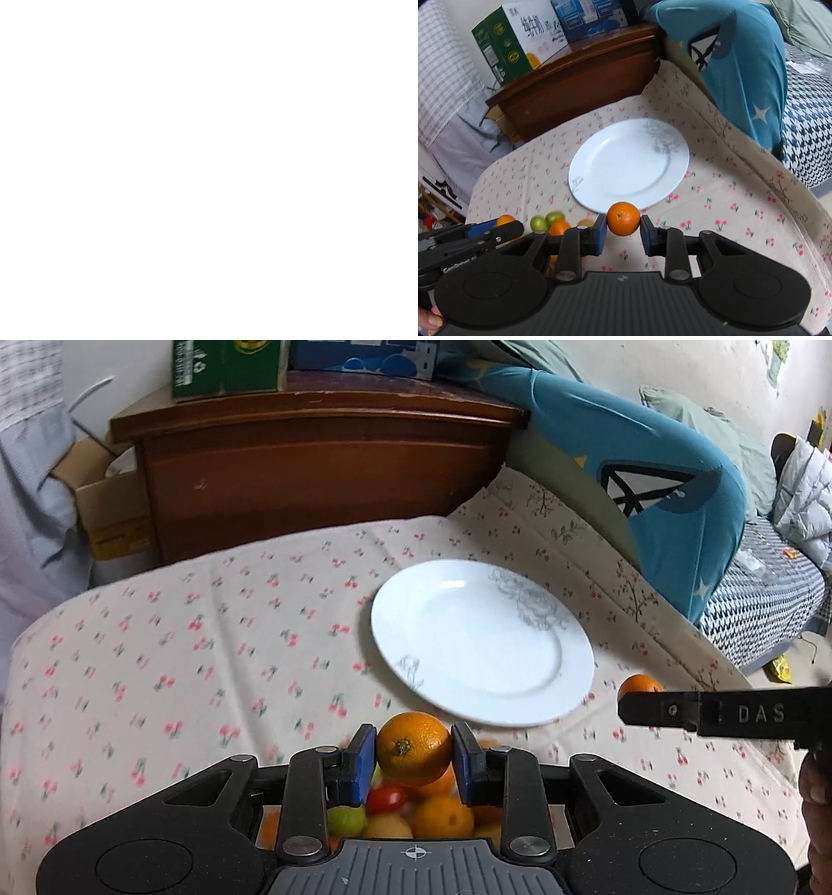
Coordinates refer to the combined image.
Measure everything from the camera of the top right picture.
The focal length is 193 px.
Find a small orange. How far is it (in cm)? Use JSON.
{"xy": [623, 218], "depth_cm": 14.1}
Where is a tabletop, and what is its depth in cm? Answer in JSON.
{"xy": [728, 206], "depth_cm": 21.9}
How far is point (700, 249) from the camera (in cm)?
8.4
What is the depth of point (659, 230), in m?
0.11
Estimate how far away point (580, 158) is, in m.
0.35
